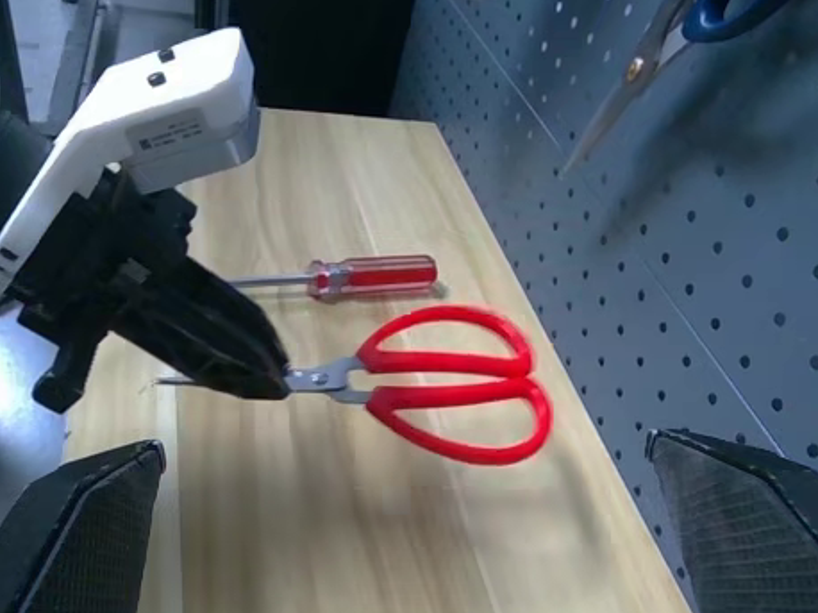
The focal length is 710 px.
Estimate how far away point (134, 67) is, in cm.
21.2
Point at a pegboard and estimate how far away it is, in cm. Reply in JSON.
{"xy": [720, 274], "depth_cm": 30.7}
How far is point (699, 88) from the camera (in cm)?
31.4
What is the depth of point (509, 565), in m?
0.333
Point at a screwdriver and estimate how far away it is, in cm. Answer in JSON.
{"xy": [408, 274], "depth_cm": 45.1}
